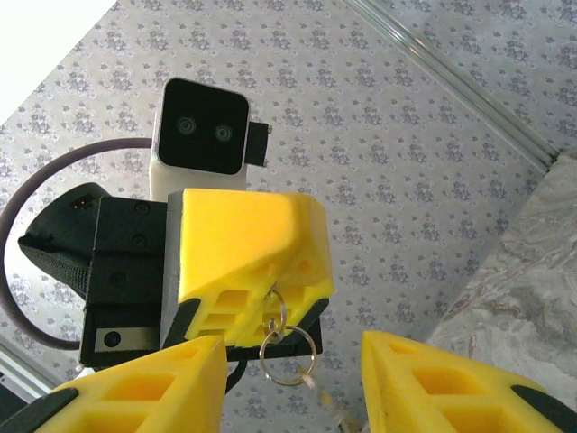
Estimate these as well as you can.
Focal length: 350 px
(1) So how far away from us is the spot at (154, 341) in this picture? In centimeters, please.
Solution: The camera is 14.5 centimeters from the spot at (154, 341).
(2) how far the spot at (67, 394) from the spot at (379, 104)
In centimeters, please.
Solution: Somewhere around 80.4 centimeters.
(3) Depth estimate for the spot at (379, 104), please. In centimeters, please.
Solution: Looks like 77.7 centimeters.
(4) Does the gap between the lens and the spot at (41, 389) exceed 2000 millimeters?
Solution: no
